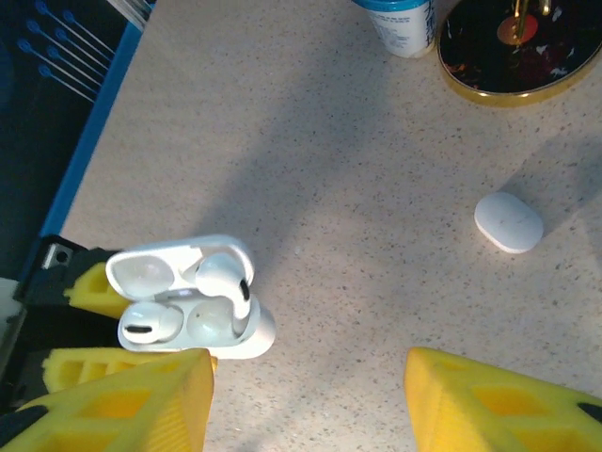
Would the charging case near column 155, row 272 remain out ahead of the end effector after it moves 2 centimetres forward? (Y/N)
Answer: Y.
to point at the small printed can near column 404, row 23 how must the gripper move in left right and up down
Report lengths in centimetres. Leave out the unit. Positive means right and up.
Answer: (10.2, 9.7)
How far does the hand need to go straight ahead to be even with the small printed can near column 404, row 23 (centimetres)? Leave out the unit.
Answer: 36.3
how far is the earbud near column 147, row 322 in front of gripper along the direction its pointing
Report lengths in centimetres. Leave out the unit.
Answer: 3.6
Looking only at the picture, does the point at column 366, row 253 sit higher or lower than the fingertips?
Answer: Higher.
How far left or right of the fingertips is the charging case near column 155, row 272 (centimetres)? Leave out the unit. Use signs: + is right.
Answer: -5.7
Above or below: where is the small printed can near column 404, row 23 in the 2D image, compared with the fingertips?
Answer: Above.
